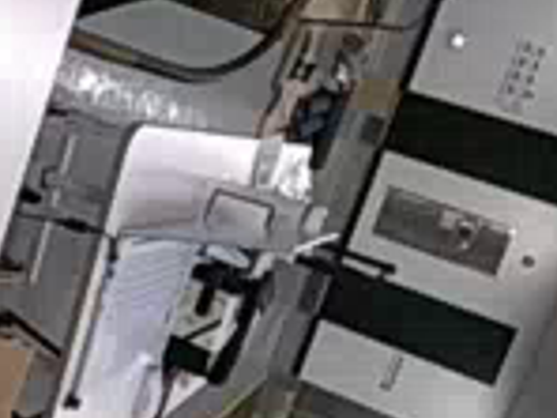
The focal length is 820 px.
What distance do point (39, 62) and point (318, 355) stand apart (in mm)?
9729

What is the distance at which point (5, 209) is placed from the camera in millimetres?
533

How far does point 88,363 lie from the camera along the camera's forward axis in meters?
1.08

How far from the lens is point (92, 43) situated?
1065 millimetres

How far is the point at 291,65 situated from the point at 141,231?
3.69 m

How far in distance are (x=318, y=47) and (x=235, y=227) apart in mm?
3696

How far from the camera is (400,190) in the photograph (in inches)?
385.86

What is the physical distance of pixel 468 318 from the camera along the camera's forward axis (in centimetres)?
975.5

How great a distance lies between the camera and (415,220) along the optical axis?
32.338 ft

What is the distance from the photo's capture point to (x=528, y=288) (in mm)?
9614

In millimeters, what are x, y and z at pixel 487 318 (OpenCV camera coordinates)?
(2331, 1274, 9708)

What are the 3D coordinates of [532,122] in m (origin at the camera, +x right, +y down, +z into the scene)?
(2.699, -0.910, 9.536)

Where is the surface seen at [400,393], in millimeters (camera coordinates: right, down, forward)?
(1413, 2208, 9852)

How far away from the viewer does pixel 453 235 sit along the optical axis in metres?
9.78

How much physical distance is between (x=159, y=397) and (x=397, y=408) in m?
8.73

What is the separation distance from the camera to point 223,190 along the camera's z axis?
4.660 feet
